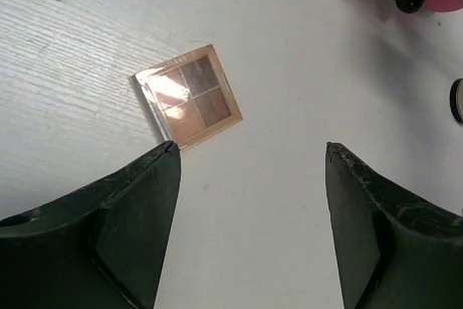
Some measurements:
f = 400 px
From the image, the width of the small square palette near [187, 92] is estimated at 6.5 centimeters.
